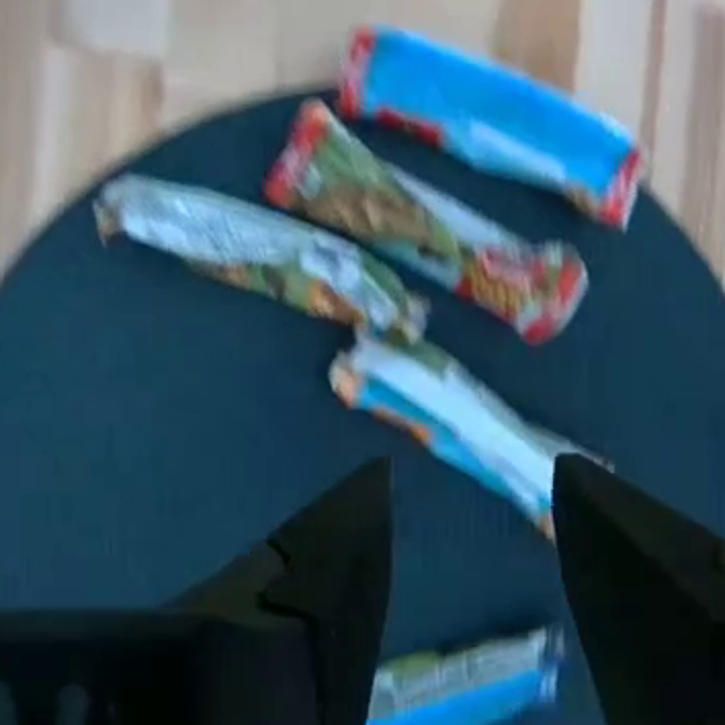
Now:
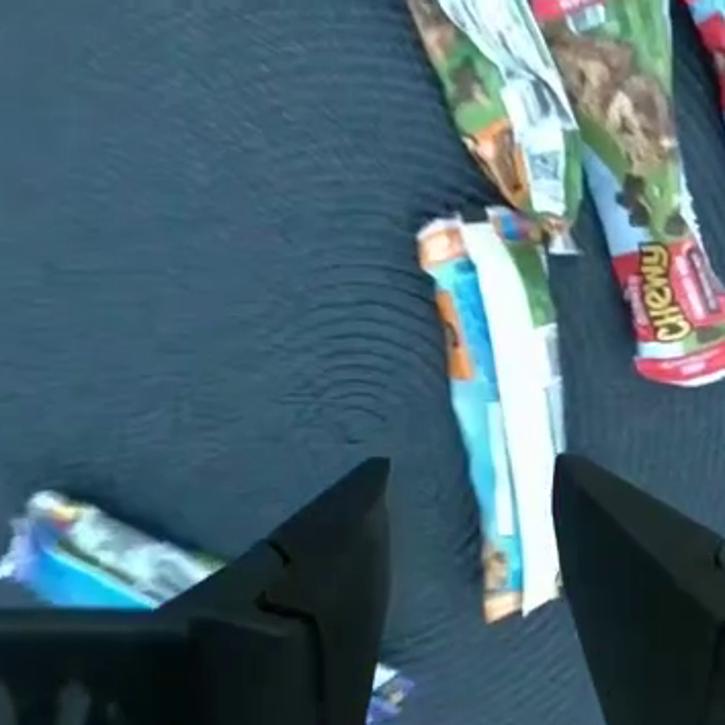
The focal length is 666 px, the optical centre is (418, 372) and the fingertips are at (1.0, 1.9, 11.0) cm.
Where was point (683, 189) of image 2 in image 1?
[452, 226]
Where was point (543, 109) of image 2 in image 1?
[332, 260]
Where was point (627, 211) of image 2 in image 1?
[434, 261]
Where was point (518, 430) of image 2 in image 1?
[487, 441]
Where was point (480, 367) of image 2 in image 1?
[433, 428]
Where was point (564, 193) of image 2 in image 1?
[388, 296]
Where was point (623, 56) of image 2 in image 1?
[350, 190]
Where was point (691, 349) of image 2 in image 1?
[543, 300]
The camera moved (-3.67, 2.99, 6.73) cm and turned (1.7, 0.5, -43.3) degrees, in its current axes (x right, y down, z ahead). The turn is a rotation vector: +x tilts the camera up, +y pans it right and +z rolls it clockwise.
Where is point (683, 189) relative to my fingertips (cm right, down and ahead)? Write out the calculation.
Match in image 1: (452, 226)
Lens distortion: small
Without the rotation = (452, 226) rotated by (-1.7, -0.5, 43.3) degrees = (530, 305)
Parallax in x = 530 − 683 = -153 px
Pixels from centre = 530 − 418 = 112 px
Depth = (focal length × move right − pixels from centre × move ahead) / parallax = (666 × (-3.67) − 112 × 6.73) / (-153) = (-2444.22 − 753.76) / (-153) = -3197.98 / (-153) = 20.9 cm
Right of the camera = (x − centre x) × depth / focal length = (683 − 418) × 20.9 / 666 = 8.3 cm
Down from the camera = (y − centre y) × depth / focal length = (189 − 372) × 20.9 / 666 = -5.7 cm
From the fingertips = (right, down, depth) − fingertips = (8.3, -5.7, 20.9) − (1.0, 1.9, 11.0) = (7.3, -7.6, 9.9) cm
Would closing now pinch that exact spot? no
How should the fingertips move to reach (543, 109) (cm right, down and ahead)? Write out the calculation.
Match in image 1: (332, 260)
Lens distortion: small
Without the rotation = (332, 260) rotated by (-1.7, -0.5, 43.3) degrees = (420, 248)
Parallax in y = 248 − 109 = 139 px
Pixels from centre = 248 − 372 = -124 px
Depth = (focal length × move down − pixels from centre × move ahead) / parallax = (666 × 2.99 − (-124) × 6.73) / 139 = (1991.34 − (-834.52)) / 139 = 2825.86 / 139 = 20.3 cm
Right of the camera = (x − centre x) × depth / focal length = (543 − 418) × 20.3 / 666 = 3.8 cm
Down from the camera = (y − centre y) × depth / focal length = (109 − 372) × 20.3 / 666 = -8.0 cm
From the fingertips = (right, down, depth) − fingertips = (3.8, -8.0, 20.3) − (1.0, 1.9, 11.0) = (2.8, -9.9, 9.3) cm
Would closing now pinch that exact spot? no
